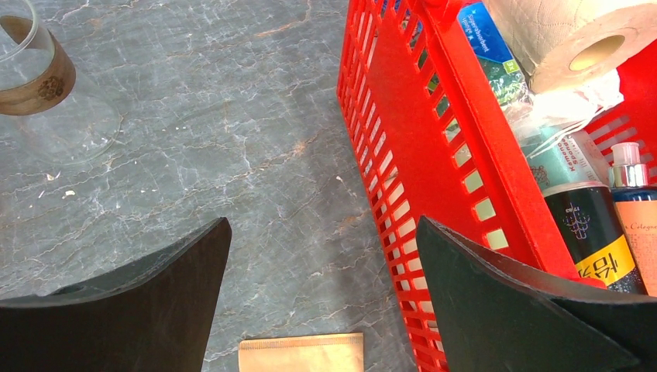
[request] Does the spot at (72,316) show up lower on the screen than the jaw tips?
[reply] yes
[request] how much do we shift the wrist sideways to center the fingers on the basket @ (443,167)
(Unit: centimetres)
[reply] right: 7 cm
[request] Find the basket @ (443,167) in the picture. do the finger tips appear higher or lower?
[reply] lower
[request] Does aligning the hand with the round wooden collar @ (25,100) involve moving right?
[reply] no
